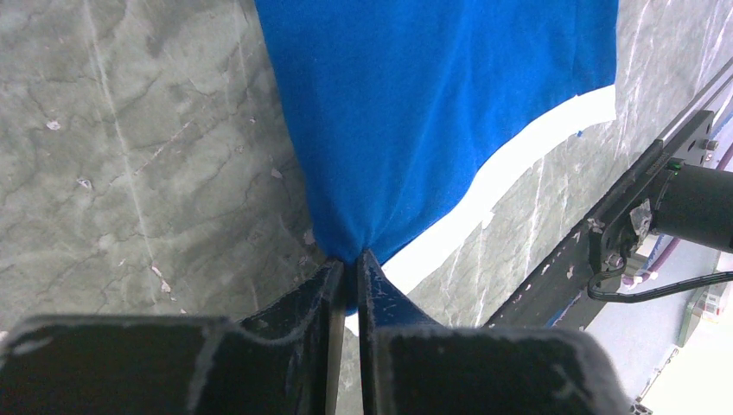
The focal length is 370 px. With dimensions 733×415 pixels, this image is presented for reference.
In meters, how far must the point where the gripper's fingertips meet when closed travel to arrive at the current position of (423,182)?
0.043

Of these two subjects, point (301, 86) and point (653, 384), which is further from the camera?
point (653, 384)

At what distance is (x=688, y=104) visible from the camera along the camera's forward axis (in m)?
0.334

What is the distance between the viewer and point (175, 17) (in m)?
0.096

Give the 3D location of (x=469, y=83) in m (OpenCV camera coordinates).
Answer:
(0.045, -0.055, 0.161)

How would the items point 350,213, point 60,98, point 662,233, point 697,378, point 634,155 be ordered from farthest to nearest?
1. point 697,378
2. point 662,233
3. point 634,155
4. point 350,213
5. point 60,98

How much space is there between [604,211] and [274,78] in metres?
0.281

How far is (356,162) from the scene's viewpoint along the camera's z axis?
5.29 inches

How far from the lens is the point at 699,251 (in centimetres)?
53.8

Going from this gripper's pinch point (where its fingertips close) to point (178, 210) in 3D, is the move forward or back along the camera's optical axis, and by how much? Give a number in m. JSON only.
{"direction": "back", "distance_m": 0.038}

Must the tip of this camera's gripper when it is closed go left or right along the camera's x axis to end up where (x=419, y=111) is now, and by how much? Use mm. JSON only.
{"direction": "right", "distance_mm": 27}

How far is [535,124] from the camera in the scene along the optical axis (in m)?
0.197

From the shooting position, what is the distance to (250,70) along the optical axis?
11.1 cm

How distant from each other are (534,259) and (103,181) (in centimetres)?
24.3

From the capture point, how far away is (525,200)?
0.725 feet

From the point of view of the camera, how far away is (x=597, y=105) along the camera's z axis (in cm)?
22.5

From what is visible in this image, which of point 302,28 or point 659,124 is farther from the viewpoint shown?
point 659,124

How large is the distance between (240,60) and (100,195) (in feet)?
0.176

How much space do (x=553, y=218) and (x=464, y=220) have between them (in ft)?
0.313

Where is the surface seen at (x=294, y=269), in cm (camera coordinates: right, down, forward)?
(-2.7, 2.3, 14.2)

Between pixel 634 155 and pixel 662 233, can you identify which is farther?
pixel 662 233

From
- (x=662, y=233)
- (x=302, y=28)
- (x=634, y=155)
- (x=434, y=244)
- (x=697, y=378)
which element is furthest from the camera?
(x=697, y=378)

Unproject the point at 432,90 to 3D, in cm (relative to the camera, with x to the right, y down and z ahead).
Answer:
(2.6, -4.7, 14.6)

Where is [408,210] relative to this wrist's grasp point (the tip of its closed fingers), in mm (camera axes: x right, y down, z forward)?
(24, -17, 8)

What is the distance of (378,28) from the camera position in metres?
0.126

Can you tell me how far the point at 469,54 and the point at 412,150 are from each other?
5.0cm

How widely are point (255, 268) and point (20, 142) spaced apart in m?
0.072
